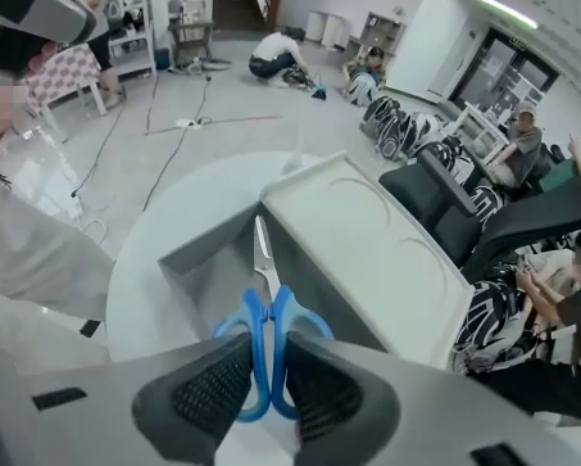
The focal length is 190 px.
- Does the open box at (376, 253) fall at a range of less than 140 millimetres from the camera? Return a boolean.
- False
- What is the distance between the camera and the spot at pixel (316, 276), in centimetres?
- 16.9 centimetres, roughly.
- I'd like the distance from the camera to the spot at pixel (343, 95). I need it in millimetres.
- 2216 millimetres.
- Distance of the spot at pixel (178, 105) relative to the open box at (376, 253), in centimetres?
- It's about 207.5 centimetres.
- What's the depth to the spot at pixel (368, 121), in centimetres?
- I'd estimate 168.6 centimetres.
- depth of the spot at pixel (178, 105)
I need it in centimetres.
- 144.8 centimetres.
